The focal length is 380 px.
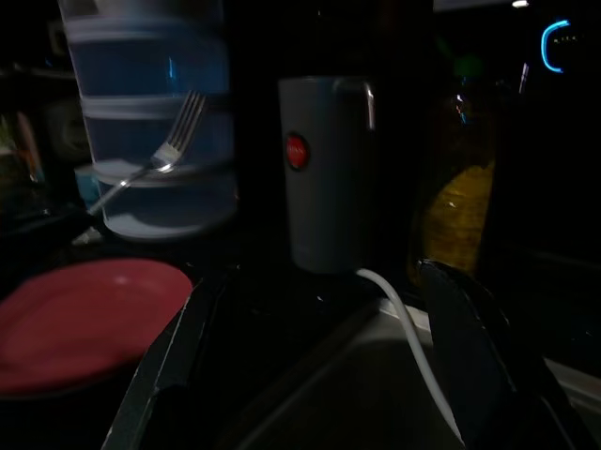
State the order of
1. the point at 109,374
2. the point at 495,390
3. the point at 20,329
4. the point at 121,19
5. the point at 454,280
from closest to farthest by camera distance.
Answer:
1. the point at 495,390
2. the point at 454,280
3. the point at 109,374
4. the point at 20,329
5. the point at 121,19

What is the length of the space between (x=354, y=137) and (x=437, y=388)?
28.0 centimetres

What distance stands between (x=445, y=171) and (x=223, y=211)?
14.18 inches

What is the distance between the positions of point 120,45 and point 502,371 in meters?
0.577

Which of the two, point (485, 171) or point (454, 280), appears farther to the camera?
point (485, 171)

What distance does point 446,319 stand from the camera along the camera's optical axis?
90 mm

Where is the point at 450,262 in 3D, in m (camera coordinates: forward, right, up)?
(0.439, 0.176, -0.055)

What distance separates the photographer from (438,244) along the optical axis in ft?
1.463

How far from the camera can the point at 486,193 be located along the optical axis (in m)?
0.393

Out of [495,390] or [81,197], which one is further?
[81,197]

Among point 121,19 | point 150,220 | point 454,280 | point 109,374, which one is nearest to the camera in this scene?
point 454,280

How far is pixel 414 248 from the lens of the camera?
46.8 cm

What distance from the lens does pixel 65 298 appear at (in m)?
0.421

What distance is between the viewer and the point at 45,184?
741 millimetres

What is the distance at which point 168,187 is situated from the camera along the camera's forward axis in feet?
1.815

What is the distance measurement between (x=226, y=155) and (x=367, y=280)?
305 mm

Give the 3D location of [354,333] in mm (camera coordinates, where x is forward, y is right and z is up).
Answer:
(423, 62, -132)

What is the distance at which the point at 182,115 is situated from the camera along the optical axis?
549 millimetres

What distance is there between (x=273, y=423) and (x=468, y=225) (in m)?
0.283

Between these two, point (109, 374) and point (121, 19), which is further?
point (121, 19)

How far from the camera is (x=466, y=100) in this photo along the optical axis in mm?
377

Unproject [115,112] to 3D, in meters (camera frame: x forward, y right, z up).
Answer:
(0.523, -0.254, 0.143)

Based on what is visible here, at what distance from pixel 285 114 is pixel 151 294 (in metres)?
0.261
